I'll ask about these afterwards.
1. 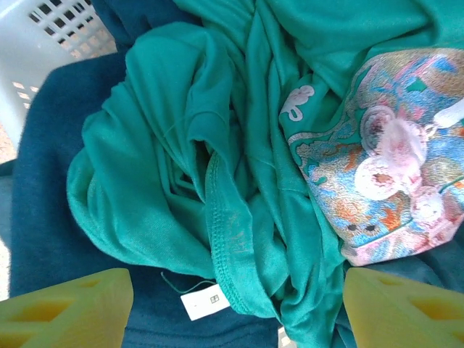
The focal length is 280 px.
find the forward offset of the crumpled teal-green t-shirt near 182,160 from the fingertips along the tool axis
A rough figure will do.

0.05 metres

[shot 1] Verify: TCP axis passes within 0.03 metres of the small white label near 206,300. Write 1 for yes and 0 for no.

0

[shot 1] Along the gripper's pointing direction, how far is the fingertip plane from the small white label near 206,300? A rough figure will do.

0.04 metres

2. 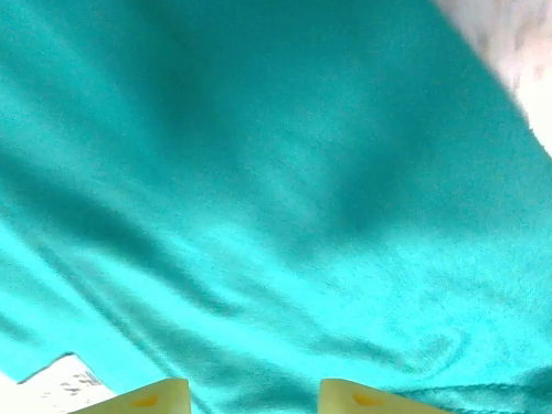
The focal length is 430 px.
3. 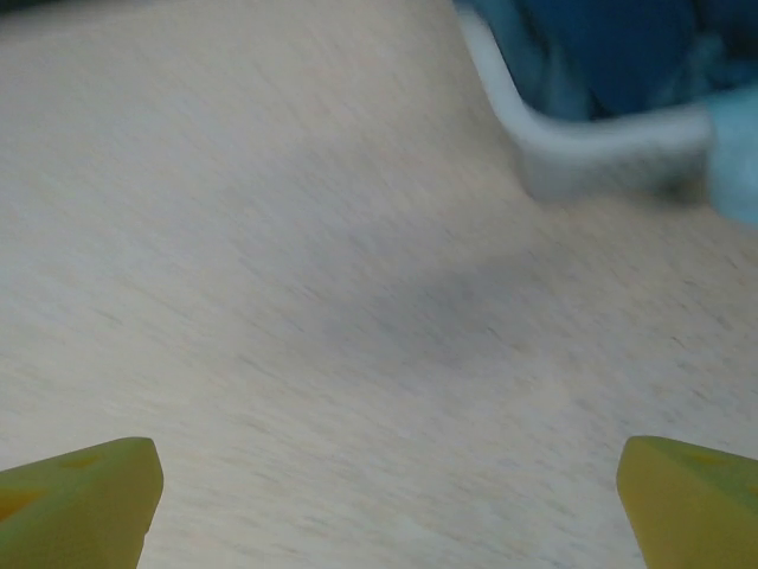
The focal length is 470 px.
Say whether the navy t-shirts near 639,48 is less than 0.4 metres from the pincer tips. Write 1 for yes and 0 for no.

1

